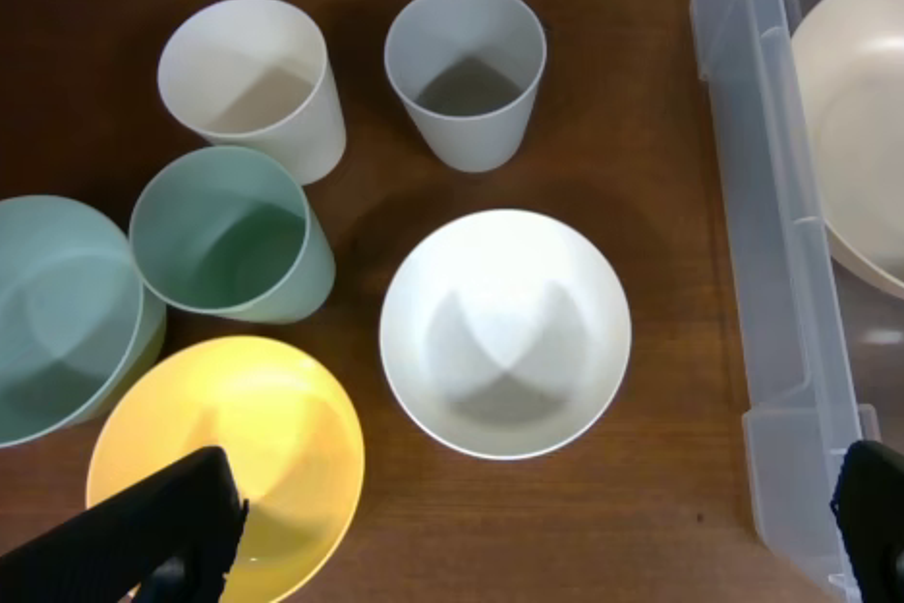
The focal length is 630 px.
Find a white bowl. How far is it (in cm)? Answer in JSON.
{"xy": [507, 329], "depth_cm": 34.5}
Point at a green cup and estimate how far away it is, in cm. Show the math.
Position in the image: (43, 312)
Edge pixels: (44, 196), (44, 433)
Size in the image = 433 − 196 = 237 px
Actual size ≈ 11.7 cm
Distance = focal length × actual size ÷ size in the image = 630 × 11.7 ÷ 237 = 31.1 cm
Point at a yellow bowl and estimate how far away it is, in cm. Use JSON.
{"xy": [240, 397], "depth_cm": 32.5}
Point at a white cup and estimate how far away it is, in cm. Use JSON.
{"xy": [244, 72], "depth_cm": 33.8}
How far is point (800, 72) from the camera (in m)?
0.358
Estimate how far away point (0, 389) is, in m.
0.318
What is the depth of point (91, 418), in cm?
30.5
